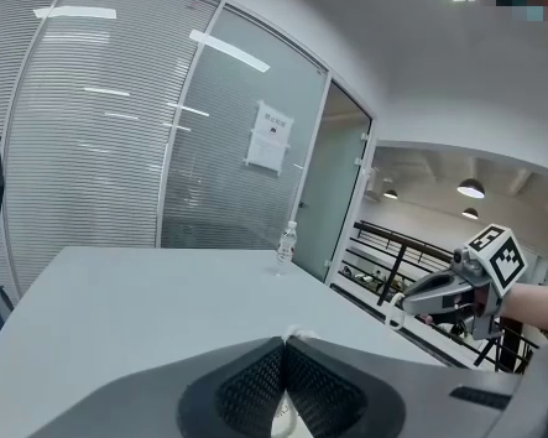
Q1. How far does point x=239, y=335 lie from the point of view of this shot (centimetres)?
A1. Around 35.1 cm

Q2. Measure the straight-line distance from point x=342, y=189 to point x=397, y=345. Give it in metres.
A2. Around 2.013 m

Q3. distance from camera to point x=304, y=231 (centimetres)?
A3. Around 223.8 cm

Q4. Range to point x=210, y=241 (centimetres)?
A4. Around 137.9 cm

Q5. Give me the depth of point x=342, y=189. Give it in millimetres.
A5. Around 2208 mm

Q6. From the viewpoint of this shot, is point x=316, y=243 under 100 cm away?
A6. No

